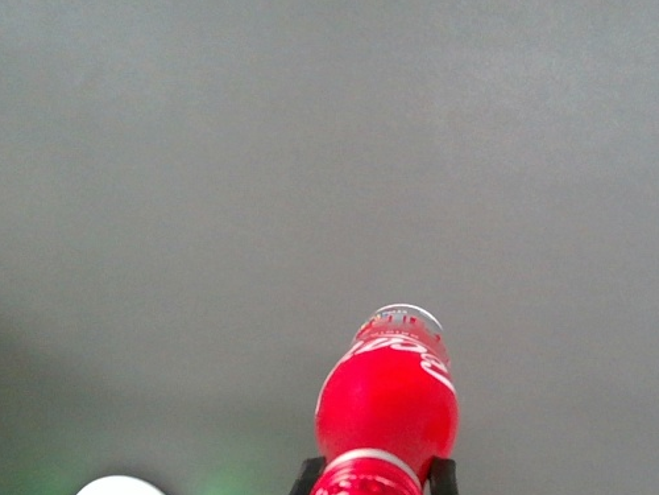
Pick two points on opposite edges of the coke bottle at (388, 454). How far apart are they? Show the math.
Real size ≈ 3.4 cm
Edge pixels: (315, 432), (428, 467)
Apparent size = √((428 − 315)² + (467 − 432)²) = 118 px
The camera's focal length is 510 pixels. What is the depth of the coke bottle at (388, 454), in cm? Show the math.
Depth = focal length × real size ÷ apparent size = 510 × 3.4 ÷ 118 = 14.7 cm
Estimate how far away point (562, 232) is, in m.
0.51
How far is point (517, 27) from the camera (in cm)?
48.1
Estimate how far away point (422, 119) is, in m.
0.50
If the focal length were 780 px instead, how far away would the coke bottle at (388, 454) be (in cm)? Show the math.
Depth = focal length × real size ÷ apparent size = 780 × 3.4 ÷ 118 = 22.5 cm
